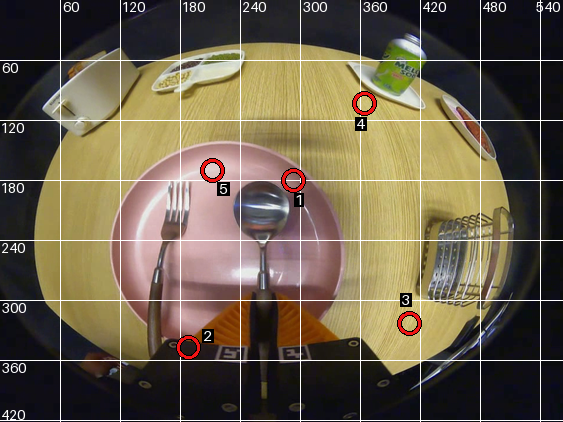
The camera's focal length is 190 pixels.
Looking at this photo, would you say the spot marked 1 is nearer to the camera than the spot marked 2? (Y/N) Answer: N.
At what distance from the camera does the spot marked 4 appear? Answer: Approximately 215 millimetres.
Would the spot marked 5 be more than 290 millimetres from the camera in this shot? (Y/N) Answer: N.
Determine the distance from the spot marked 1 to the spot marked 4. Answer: Approximately 190 millimetres.
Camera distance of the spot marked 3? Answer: Approximately 152 millimetres.
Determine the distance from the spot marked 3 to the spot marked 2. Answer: Approximately 237 millimetres.
